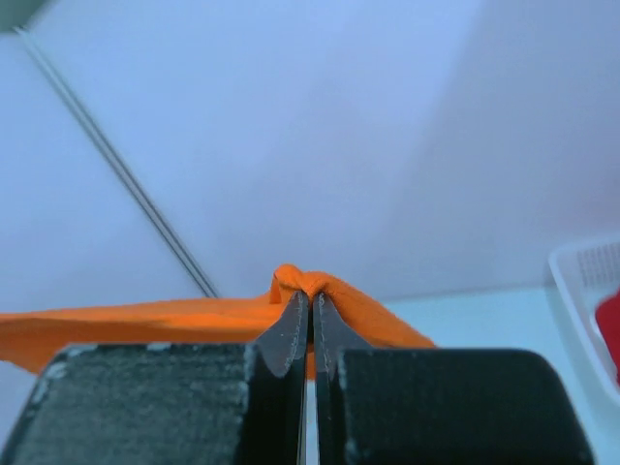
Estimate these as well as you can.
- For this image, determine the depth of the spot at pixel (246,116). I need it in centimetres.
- 78.5 cm
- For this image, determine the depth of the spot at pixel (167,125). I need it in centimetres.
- 86.1 cm
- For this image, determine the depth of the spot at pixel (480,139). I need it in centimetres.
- 67.2 cm
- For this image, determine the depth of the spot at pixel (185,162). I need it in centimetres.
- 91.9 cm
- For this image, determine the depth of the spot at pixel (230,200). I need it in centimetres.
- 96.1 cm
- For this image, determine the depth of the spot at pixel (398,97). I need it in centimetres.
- 66.9 cm
